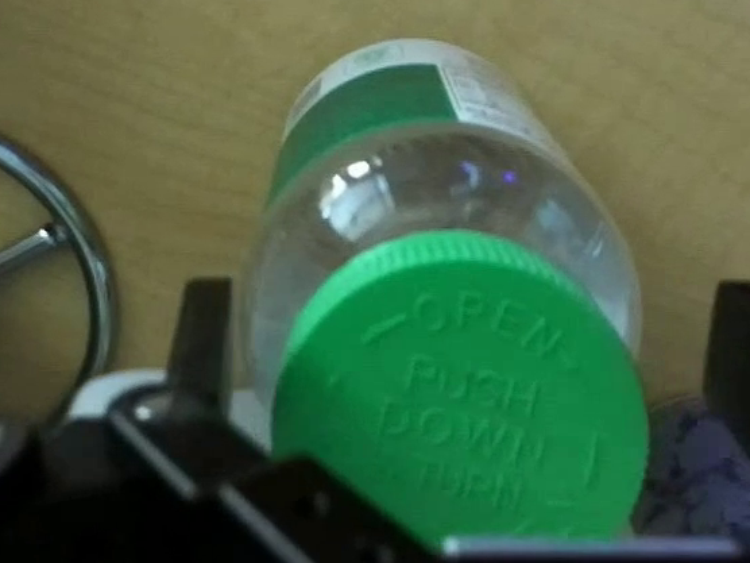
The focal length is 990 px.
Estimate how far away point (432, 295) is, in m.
0.147
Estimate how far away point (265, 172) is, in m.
0.312
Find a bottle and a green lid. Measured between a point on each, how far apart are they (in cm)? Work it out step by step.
Bottle: at (441, 301), depth ≈ 14.7 cm
Green lid: at (459, 393), depth ≈ 14.8 cm
Difference across the image ≈ 1.4 cm
Depth difference = 14.8 - 14.7 = 0.1 cm
Total distance = √(difference across the image² + depth difference²) = √(1.4² + 0.1²) = 1.4 cm
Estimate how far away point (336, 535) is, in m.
0.088
